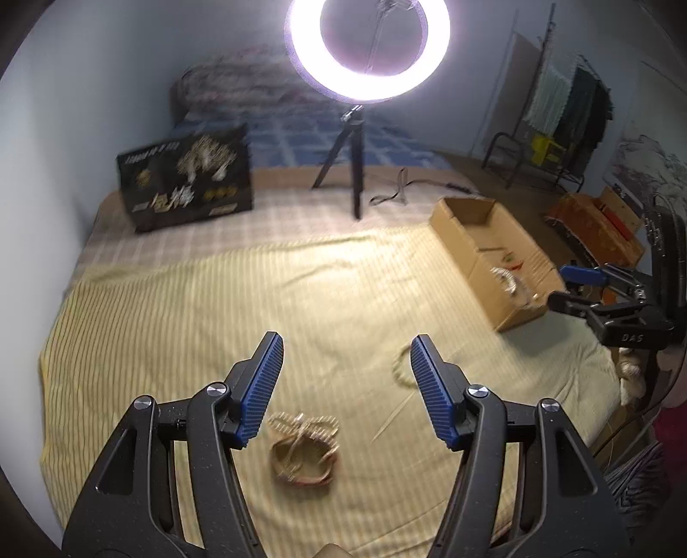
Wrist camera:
deeper object, the spot at pixel (225, 279) vs the spot at pixel (229, 74)	spot at pixel (229, 74)
less depth (the spot at pixel (535, 154) vs the spot at pixel (139, 410))	spot at pixel (139, 410)
the spot at pixel (244, 263) observed depth (centimetres)	36
the spot at pixel (477, 155) depth (centimetres)	201
camera depth of the spot at pixel (428, 436) (centimetres)	23
the spot at pixel (428, 436) → the spot at pixel (477, 155) length (centimetres)	242
